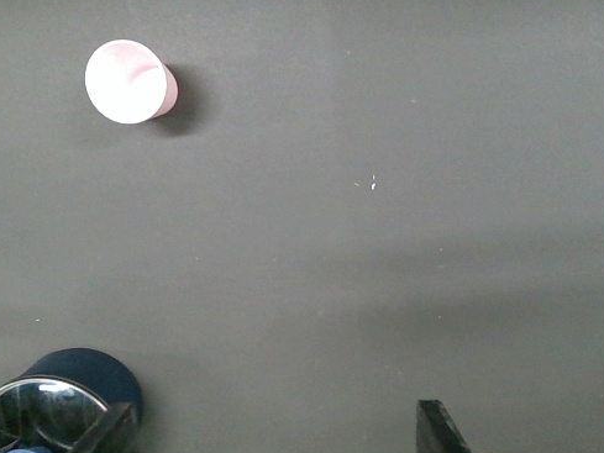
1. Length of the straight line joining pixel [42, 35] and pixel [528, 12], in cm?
About 53 cm.
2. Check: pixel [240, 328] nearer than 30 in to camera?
Yes.
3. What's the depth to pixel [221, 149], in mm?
About 555 mm.
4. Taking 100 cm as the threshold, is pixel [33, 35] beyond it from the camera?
No.
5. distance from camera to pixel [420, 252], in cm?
About 57 cm.
